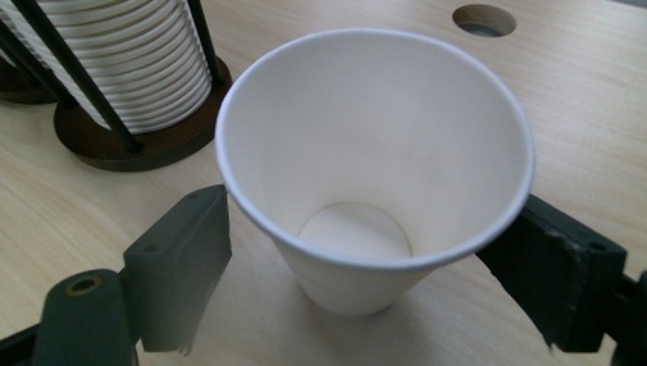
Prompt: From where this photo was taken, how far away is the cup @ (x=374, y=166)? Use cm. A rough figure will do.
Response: 14 centimeters

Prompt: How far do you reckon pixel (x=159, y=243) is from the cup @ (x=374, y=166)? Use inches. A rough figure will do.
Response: 4 inches

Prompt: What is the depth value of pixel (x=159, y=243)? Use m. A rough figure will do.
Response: 0.07 meters

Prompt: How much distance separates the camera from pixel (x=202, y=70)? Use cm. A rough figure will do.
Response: 19 centimeters

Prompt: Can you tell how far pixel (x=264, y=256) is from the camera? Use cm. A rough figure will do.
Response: 15 centimeters

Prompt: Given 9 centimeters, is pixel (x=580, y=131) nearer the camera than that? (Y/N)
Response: N

